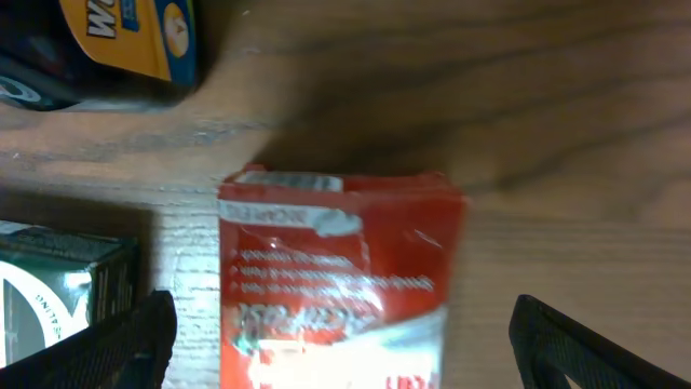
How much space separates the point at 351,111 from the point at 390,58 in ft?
0.072

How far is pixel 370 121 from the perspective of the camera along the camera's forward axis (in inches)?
4.85

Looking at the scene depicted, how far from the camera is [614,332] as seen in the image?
13.9 centimetres

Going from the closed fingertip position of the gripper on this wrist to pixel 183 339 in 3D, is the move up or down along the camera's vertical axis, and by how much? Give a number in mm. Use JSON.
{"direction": "down", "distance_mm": 25}

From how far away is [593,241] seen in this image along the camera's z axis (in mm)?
132

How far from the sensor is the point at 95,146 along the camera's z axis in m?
0.126

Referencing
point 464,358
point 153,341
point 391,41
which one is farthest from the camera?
point 464,358

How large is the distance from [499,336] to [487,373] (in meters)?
0.017

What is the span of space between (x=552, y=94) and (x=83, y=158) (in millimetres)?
169

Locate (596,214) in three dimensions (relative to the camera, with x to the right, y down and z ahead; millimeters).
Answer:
(95, 8, 129)

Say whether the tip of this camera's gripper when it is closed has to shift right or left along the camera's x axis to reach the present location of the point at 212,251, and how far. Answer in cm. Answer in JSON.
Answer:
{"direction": "left", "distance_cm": 5.0}

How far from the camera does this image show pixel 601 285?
0.443ft

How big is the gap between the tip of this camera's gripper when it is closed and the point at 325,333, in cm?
1.0

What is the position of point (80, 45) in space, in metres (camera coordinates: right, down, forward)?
(-0.049, -0.028, 0.065)

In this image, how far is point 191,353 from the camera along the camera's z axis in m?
0.143

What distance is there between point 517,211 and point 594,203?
0.028 meters

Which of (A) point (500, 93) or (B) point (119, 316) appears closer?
(B) point (119, 316)

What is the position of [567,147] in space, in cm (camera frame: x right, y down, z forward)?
(8.0, -1.6, 12.4)

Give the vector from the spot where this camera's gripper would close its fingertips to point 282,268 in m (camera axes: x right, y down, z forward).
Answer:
(-0.017, -0.014, 0.003)

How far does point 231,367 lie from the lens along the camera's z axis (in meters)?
0.105

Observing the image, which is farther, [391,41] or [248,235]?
[391,41]

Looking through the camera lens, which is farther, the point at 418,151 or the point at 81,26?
the point at 418,151

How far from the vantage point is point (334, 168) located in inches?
4.99

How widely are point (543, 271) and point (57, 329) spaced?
17.2cm

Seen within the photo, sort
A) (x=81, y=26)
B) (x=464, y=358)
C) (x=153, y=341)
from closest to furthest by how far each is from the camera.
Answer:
1. (x=81, y=26)
2. (x=153, y=341)
3. (x=464, y=358)

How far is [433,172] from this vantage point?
0.126 m

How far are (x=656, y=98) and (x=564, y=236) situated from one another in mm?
56
